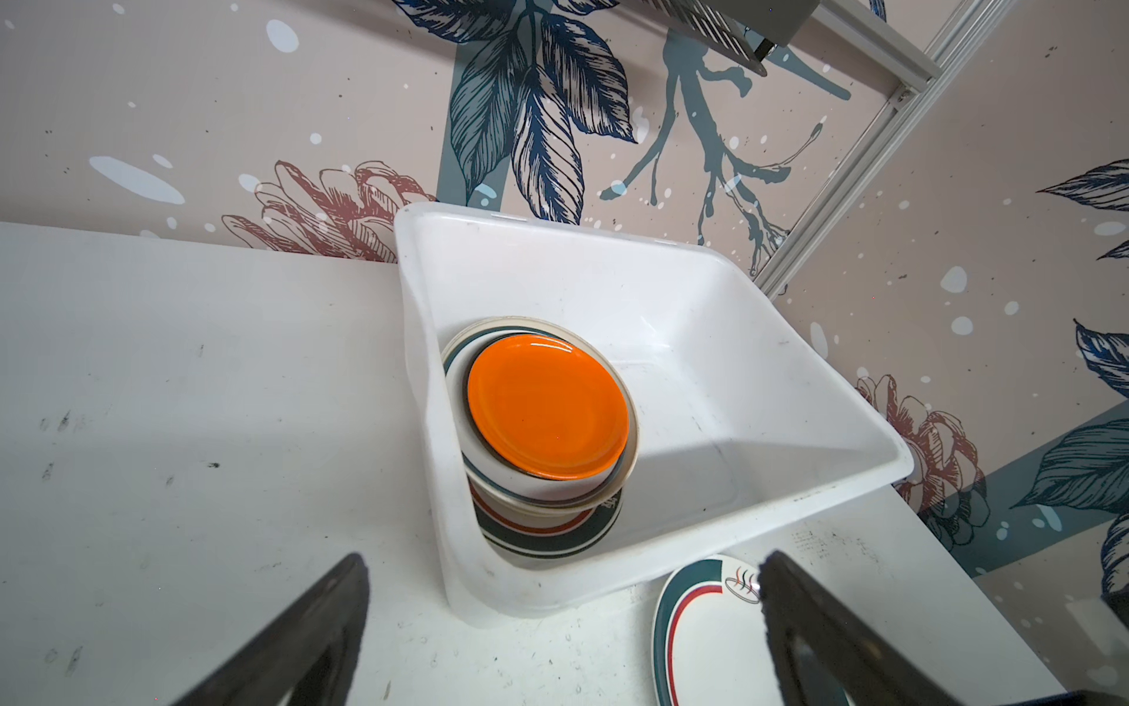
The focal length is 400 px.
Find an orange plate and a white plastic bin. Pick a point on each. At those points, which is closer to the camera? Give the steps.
Orange plate: at (547, 403), depth ≈ 36.5 cm
White plastic bin: at (766, 442), depth ≈ 47.2 cm
Compare the depths: 36.5 < 47.2
Closer: orange plate
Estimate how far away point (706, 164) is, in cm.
60.3
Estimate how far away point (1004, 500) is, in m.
0.516
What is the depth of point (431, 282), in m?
0.375
